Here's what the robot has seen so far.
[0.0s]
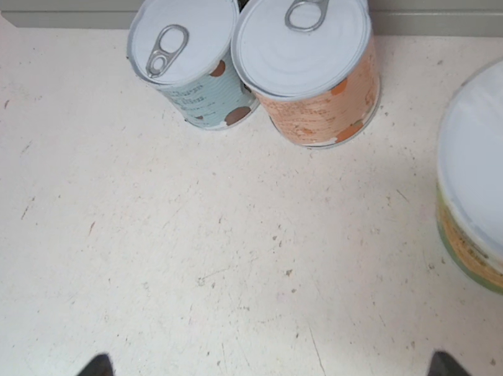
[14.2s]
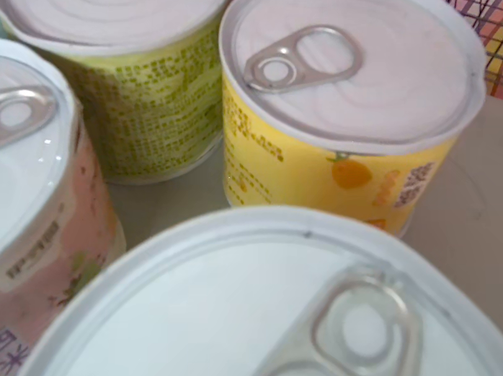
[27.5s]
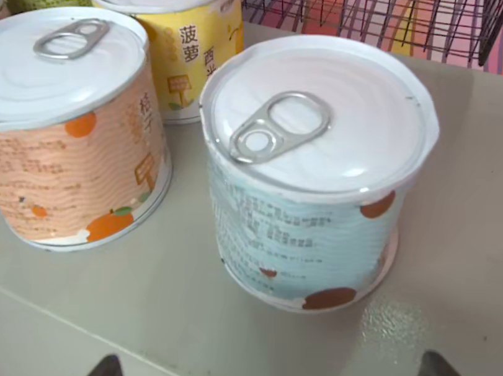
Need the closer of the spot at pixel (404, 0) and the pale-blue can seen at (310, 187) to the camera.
pale-blue can seen at (310, 187)

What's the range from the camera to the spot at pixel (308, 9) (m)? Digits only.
0.453

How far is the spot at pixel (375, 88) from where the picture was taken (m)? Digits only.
0.134

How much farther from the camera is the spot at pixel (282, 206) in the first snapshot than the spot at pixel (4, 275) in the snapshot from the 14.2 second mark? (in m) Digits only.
0.171

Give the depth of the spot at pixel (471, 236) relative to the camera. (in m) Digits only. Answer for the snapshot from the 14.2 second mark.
0.153

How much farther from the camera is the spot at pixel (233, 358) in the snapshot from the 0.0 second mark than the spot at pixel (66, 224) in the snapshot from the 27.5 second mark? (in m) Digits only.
0.077

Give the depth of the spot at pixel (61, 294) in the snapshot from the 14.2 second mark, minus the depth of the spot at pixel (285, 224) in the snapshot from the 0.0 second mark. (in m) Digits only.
-0.145

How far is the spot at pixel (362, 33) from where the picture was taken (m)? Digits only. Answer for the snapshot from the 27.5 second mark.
0.446

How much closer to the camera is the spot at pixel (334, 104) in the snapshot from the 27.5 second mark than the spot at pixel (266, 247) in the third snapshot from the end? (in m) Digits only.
0.122

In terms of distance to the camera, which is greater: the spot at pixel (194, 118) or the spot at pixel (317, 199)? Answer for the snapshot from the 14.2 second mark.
spot at pixel (194, 118)

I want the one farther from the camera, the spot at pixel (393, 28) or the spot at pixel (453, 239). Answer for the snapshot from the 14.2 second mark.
spot at pixel (453, 239)

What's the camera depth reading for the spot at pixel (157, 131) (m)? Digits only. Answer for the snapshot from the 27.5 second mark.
0.172

